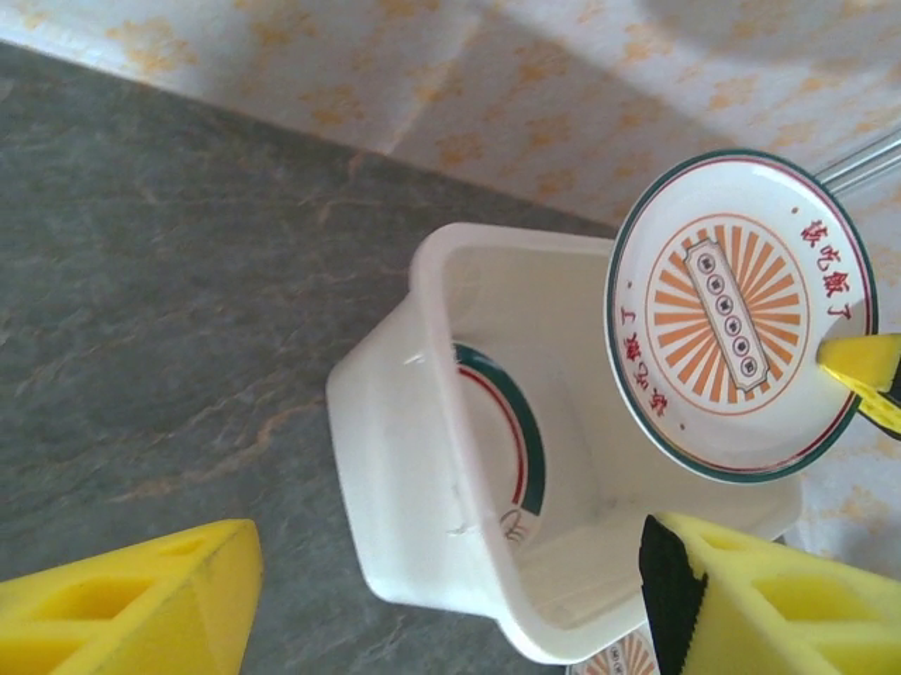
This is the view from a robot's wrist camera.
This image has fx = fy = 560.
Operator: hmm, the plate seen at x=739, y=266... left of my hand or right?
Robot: right
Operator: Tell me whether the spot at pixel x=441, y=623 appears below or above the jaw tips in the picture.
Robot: below
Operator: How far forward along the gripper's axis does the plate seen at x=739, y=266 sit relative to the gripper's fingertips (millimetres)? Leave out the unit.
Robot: 233
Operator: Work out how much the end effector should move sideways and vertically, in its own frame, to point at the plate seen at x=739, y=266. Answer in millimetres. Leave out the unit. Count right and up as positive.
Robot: 163, -27
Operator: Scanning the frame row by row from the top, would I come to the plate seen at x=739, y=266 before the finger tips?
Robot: yes
